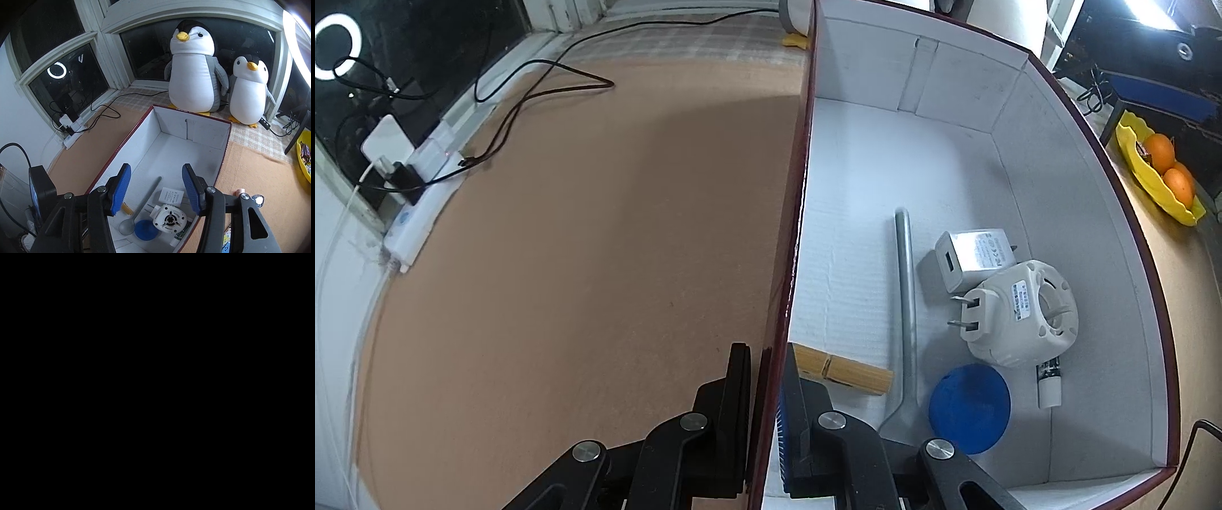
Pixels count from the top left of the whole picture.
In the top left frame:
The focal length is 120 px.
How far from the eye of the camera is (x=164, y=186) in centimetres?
26.2

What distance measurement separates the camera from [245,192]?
0.20 m

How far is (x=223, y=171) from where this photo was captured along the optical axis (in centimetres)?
25.0

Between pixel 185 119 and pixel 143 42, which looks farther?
pixel 143 42

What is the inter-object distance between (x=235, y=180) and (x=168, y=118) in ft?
0.75

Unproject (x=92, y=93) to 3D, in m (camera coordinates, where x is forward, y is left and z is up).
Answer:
(0.559, 0.343, 0.227)

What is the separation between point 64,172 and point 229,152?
565 mm

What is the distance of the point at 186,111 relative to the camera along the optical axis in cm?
25.4

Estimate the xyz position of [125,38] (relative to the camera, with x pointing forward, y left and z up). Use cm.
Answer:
(42.7, 14.7, 47.1)

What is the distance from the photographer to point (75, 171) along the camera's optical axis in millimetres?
343

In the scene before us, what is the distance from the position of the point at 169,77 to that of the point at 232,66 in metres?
0.23

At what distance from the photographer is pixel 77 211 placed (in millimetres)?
56

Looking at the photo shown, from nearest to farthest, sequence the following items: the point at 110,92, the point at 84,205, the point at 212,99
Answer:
the point at 84,205
the point at 212,99
the point at 110,92

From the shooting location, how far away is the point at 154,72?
52.9 cm

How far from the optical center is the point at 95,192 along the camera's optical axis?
0.07 metres

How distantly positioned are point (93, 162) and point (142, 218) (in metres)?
0.24

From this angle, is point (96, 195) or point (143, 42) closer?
point (96, 195)
